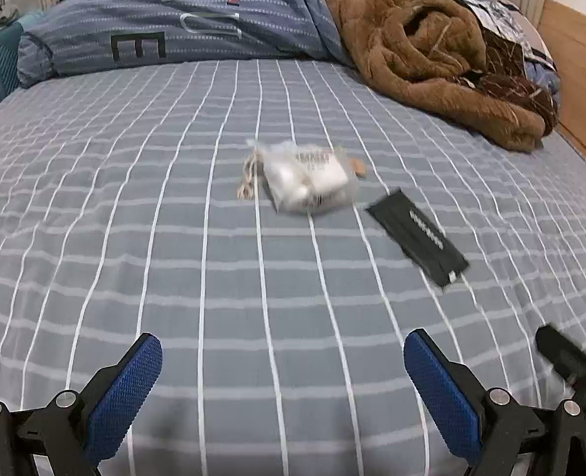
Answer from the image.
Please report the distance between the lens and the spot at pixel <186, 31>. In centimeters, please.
Maybe 59.2 cm.
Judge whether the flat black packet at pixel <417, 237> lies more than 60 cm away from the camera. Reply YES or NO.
NO.
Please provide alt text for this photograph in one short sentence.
A robotic gripper faces a clear plastic package and a flat black item on a striped bed cover.
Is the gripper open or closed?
It is open.
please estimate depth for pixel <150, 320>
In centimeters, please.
I'd estimate 19.8 cm.
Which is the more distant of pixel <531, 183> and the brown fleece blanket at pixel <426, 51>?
I'd go with the brown fleece blanket at pixel <426, 51>.
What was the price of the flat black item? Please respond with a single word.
Unknown
